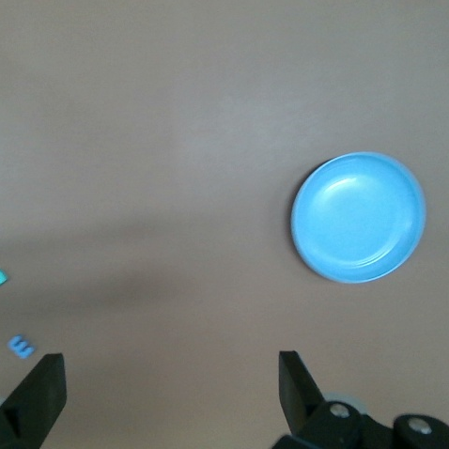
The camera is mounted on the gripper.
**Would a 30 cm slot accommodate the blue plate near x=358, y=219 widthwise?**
yes

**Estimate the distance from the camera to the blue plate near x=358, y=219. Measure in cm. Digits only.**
55.9

